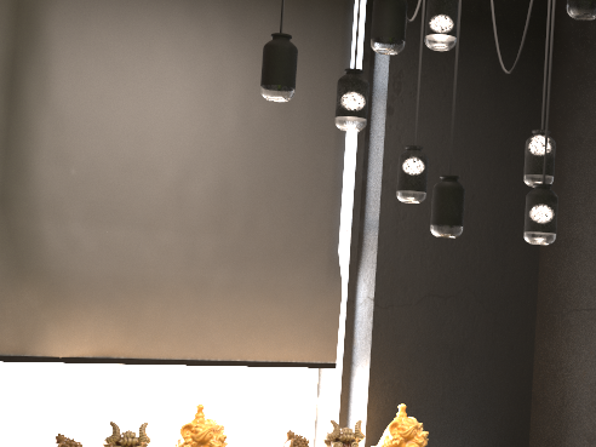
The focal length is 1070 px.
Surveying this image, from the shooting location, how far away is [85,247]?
17.3 ft

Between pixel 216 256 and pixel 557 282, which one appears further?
pixel 557 282

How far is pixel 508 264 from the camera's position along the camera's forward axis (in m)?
6.12

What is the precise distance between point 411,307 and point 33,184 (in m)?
2.07

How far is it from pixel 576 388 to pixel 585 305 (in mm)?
462

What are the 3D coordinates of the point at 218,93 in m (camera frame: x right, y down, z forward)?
(-0.41, -0.67, 5.60)

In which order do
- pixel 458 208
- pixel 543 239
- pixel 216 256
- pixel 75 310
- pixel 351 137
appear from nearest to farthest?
pixel 458 208 < pixel 75 310 < pixel 216 256 < pixel 351 137 < pixel 543 239

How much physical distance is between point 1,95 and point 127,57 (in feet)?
2.08

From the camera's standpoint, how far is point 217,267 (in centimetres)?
557

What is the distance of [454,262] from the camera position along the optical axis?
595cm

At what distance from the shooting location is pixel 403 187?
4324 millimetres

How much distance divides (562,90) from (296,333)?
2.11 meters

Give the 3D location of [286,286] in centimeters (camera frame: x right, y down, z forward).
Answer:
(-6, 34, 573)

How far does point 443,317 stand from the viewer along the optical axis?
591 centimetres

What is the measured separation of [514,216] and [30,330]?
2746 mm

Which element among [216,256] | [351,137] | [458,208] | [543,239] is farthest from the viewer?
[543,239]

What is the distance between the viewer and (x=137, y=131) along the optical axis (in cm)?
540

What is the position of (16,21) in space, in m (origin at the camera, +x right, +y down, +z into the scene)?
(-1.31, -0.94, 5.15)

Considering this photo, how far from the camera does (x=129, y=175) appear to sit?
17.6ft

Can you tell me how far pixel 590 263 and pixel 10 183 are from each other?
306 cm

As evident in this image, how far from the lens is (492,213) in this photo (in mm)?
6074

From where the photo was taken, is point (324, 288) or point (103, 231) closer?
point (103, 231)
